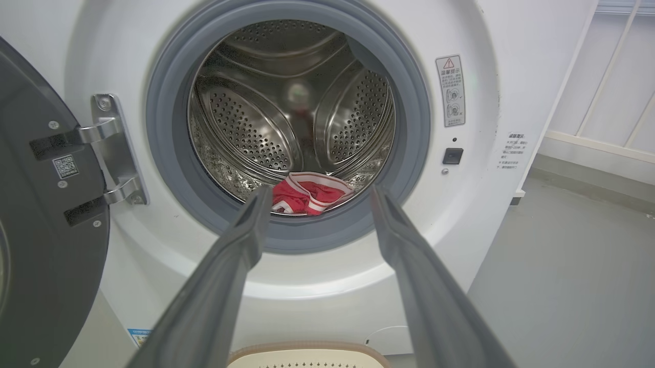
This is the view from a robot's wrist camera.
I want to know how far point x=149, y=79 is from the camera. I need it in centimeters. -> Maybe 26.8 cm.
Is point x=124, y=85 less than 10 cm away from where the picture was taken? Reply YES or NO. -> NO.
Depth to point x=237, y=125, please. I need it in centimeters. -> It's 70.5 cm away.
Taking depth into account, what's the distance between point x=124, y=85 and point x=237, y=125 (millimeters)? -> I get 442 mm.
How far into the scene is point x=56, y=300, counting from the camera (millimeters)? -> About 250 mm from the camera.
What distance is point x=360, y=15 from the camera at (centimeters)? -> Maybe 24.6 cm.
